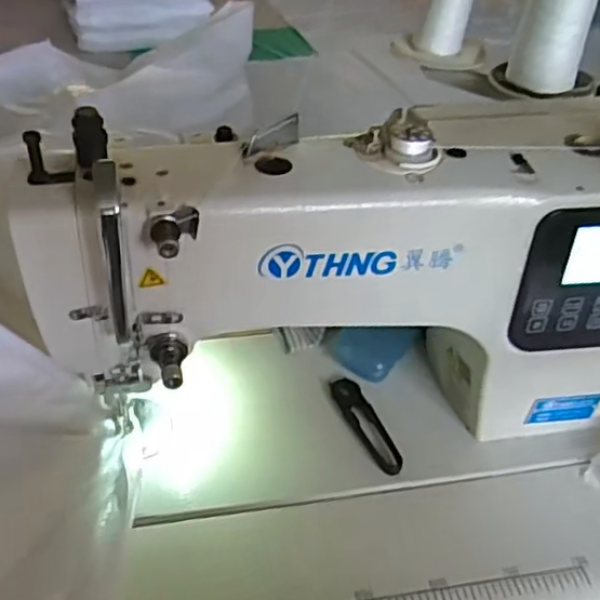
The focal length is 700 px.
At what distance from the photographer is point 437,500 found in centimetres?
50.6

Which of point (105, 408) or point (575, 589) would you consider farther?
point (105, 408)

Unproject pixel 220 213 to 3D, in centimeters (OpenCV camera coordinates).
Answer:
(-4.4, -4.7, 38.5)

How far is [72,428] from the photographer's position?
52.3cm

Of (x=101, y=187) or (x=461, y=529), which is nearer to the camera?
(x=101, y=187)

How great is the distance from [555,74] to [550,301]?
0.465 metres

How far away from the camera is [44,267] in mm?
386

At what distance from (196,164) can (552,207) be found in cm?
20.9

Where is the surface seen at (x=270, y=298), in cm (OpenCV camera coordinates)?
(-1.8, 0.0, 43.5)

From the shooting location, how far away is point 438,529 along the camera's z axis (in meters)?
0.496

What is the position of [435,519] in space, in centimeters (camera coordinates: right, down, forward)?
(9.5, 15.5, 49.9)

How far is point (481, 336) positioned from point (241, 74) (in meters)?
1.574

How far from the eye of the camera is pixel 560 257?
44.4 centimetres

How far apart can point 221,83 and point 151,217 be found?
5.130ft

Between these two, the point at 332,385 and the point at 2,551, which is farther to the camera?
the point at 332,385

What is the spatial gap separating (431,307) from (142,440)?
24.1cm

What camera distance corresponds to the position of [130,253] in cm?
39.4

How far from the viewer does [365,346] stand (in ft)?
1.933

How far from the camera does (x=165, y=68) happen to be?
1.694 metres

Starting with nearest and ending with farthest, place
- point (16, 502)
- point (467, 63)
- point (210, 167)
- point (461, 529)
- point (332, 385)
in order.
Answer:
1. point (210, 167)
2. point (16, 502)
3. point (461, 529)
4. point (332, 385)
5. point (467, 63)

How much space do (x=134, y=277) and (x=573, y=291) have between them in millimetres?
276

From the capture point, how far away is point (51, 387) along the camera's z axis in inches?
22.09

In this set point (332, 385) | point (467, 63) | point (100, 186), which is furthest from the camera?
point (467, 63)
